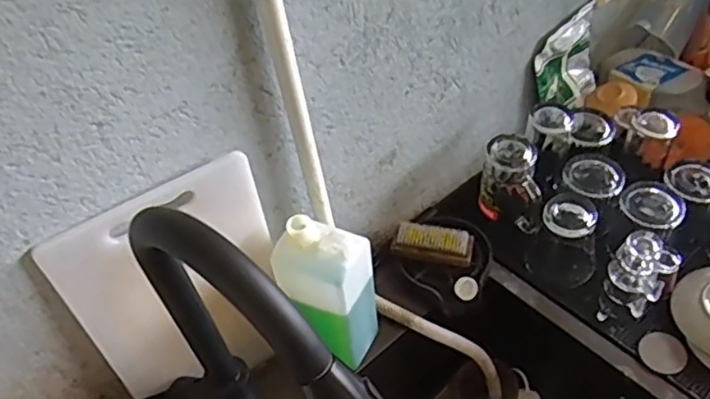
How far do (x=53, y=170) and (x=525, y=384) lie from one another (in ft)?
2.21

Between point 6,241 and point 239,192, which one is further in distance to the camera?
point 239,192

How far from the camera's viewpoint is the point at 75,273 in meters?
0.57

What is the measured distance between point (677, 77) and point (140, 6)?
85.3cm

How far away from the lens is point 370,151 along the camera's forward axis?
0.78m

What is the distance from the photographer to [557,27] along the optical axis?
0.93m

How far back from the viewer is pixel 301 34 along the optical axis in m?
0.62

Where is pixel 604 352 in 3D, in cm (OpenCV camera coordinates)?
(31.1, 19.1, 73.7)

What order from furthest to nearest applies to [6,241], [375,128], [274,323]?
[375,128] → [6,241] → [274,323]

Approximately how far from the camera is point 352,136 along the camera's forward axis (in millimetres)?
746

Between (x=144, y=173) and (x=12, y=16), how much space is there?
0.542ft

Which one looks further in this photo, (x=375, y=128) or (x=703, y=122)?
(x=703, y=122)

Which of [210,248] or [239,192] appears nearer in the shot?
[210,248]

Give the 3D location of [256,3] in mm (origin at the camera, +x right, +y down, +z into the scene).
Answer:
(-80, -165, 565)

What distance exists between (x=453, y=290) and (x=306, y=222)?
0.25 m

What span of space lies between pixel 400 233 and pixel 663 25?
0.65m

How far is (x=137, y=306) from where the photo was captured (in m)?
0.62

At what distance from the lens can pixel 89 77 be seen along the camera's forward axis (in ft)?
1.66

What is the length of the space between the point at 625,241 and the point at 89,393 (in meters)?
0.62

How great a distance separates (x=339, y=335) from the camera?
0.71 m

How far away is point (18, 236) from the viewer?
53.0 centimetres

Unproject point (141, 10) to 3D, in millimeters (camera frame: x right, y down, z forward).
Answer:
(-156, -140, 507)

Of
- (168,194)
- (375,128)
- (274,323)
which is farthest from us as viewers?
(375,128)
